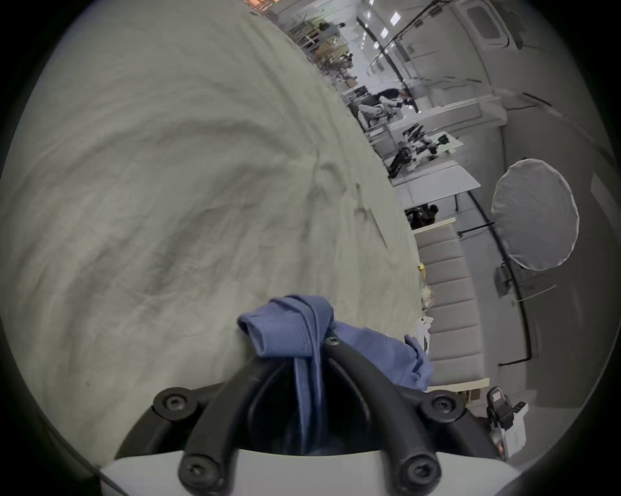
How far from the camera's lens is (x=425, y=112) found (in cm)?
399.8

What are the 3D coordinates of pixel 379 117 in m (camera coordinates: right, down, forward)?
(1.493, -2.856, 3.138)

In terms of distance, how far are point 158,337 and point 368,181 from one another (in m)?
0.496

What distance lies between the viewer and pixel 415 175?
3.241 m

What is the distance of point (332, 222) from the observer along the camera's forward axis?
21.1 centimetres

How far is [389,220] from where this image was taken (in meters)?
0.546

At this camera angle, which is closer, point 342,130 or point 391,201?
point 342,130

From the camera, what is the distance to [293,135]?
195mm

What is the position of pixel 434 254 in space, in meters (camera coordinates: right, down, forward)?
(0.883, 0.038, 1.122)

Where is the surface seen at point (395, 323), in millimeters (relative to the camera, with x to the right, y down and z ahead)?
(177, 156, 339)

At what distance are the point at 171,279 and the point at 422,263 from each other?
1385mm

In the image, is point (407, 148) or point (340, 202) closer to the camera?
point (340, 202)

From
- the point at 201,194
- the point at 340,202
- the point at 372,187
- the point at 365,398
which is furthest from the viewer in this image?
the point at 372,187

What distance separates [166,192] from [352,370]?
12.2cm

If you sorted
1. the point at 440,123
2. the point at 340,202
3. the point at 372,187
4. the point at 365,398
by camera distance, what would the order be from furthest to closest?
the point at 440,123
the point at 372,187
the point at 340,202
the point at 365,398

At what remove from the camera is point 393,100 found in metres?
2.726

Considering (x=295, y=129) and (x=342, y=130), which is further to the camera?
(x=342, y=130)

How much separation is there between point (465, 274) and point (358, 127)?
42.50 inches

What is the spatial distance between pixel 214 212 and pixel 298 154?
0.444 ft

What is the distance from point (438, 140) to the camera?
6.800 ft

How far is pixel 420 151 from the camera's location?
2183mm

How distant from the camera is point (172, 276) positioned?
0.070 m

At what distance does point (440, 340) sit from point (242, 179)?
3.903 ft
